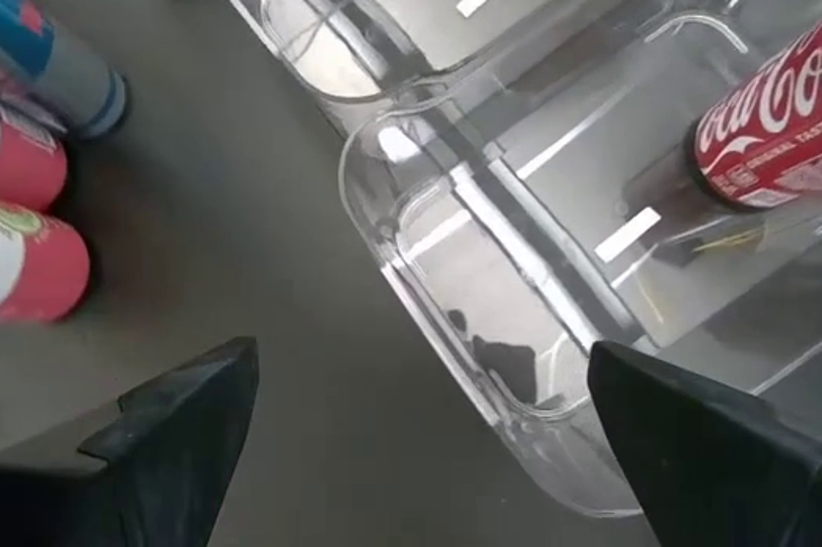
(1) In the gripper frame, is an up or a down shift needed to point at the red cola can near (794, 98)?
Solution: up
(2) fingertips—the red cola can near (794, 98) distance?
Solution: 19.9 centimetres
